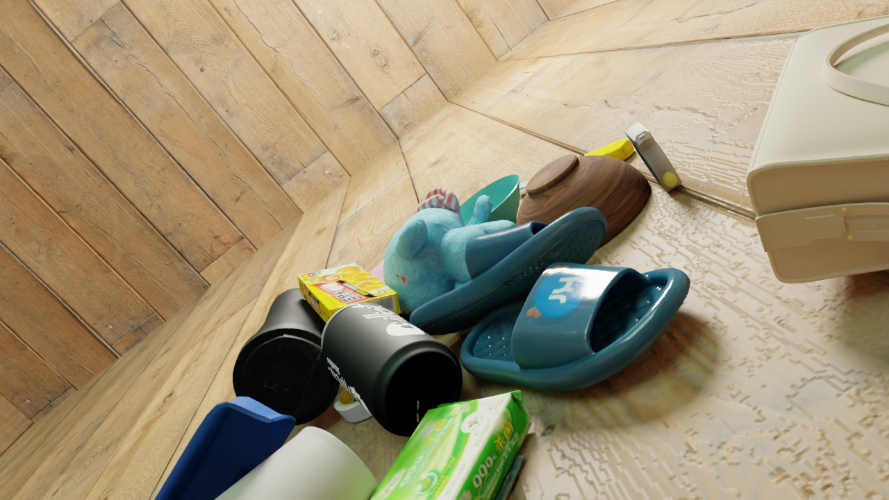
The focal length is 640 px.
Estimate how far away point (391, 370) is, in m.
0.514
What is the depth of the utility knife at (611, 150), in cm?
80.7
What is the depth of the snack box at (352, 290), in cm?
72.0
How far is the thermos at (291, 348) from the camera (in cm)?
72.8
